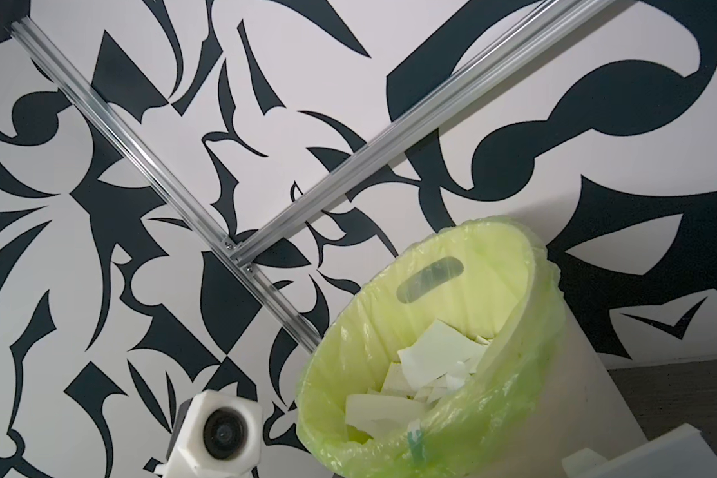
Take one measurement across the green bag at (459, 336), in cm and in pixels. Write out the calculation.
True size ≈ 23.0 cm
Opposite edges: (339, 473), (542, 243)
Size in pixels = √((542 - 339)² + (473 - 243)²) = 307 px
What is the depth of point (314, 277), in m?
0.814
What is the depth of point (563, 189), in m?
0.492
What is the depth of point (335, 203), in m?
0.673
